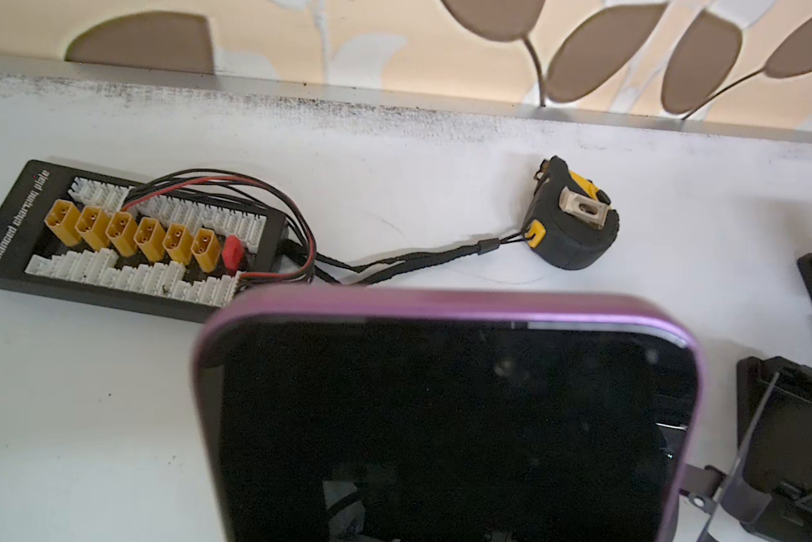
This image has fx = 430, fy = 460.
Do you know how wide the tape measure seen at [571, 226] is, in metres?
0.060
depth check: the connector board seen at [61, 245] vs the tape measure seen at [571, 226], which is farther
tape measure
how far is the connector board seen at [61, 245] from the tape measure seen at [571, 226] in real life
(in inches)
11.7
